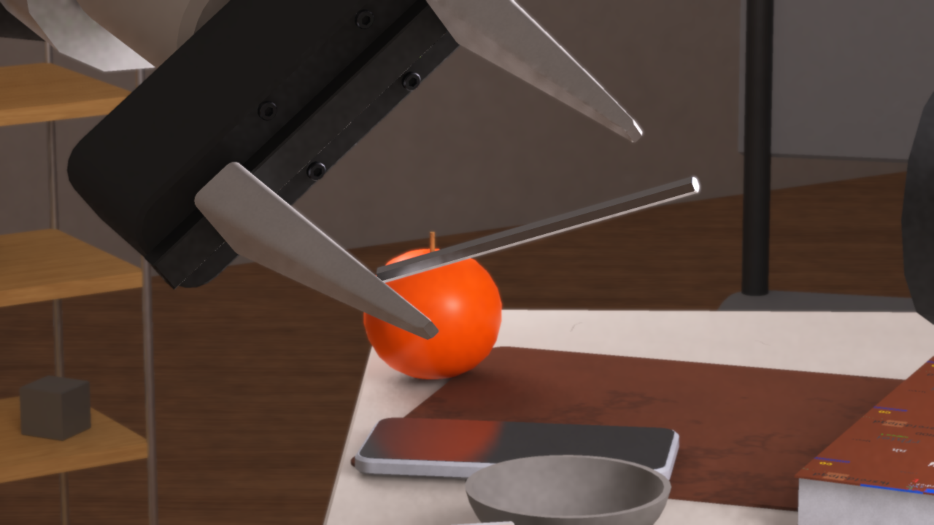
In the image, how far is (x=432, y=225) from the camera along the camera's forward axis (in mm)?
5413

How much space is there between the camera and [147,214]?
756 mm

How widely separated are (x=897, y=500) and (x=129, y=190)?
596mm

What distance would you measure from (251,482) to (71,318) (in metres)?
0.939

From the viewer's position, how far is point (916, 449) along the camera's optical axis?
133.3 cm

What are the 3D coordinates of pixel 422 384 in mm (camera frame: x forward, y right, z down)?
(1535, -23, 62)

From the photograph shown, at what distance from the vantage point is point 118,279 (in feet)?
9.542

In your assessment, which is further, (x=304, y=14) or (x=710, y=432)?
(x=710, y=432)

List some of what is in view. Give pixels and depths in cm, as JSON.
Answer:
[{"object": "phone", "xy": [501, 444], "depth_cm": 139.9}]

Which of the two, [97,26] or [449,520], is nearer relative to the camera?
[97,26]

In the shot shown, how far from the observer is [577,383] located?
1.529 metres

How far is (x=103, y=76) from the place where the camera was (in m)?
5.020

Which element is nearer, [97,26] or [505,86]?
[97,26]

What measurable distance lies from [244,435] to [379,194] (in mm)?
1182

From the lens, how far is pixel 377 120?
781 millimetres

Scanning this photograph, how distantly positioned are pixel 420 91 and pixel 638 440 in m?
3.962

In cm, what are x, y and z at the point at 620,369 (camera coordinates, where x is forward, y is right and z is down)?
(155.5, 7.9, 5.5)

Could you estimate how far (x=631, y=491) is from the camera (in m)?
1.306
